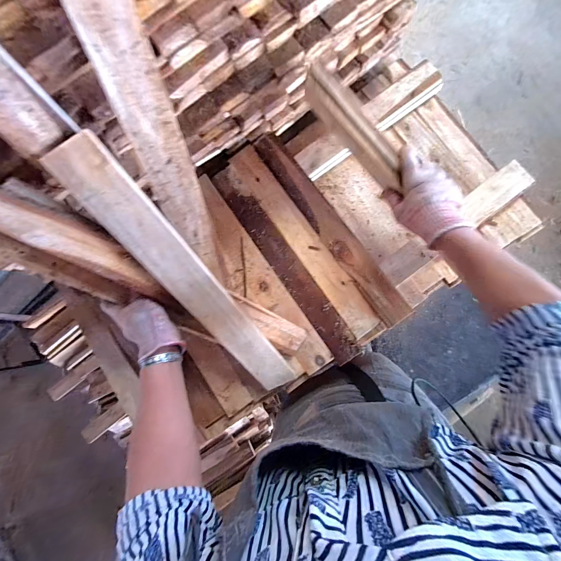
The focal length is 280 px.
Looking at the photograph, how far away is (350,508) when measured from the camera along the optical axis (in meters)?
0.188

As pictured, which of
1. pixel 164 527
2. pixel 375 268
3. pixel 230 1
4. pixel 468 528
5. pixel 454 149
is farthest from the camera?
pixel 454 149

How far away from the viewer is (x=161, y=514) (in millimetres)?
291

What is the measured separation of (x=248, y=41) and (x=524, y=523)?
2.089ft

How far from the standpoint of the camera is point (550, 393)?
0.218m

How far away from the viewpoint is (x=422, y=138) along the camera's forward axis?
2.136 feet

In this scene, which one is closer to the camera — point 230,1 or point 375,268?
point 230,1

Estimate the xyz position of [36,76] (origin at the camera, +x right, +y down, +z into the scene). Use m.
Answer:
(-0.278, -0.233, 0.343)

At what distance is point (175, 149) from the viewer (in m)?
0.375

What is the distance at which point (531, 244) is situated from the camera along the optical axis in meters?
2.068

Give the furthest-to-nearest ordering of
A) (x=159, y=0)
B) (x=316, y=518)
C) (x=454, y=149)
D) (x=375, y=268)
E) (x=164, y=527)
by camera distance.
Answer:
(x=454, y=149), (x=375, y=268), (x=159, y=0), (x=164, y=527), (x=316, y=518)

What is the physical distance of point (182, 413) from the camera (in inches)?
15.48

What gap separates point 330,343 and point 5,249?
1.714 feet

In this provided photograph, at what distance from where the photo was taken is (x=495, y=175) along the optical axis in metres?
0.584

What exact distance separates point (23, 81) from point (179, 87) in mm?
230

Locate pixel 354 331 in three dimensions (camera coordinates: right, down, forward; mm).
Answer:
(151, 106, 547)

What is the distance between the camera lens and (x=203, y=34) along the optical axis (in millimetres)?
413

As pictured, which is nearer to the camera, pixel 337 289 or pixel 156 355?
pixel 156 355

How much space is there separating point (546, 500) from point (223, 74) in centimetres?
63.5

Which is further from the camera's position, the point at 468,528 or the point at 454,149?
the point at 454,149

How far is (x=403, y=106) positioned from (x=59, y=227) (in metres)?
0.700

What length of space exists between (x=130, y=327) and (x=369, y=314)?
42.4 cm

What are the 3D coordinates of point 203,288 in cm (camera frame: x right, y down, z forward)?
(-11.5, 1.4, 41.9)
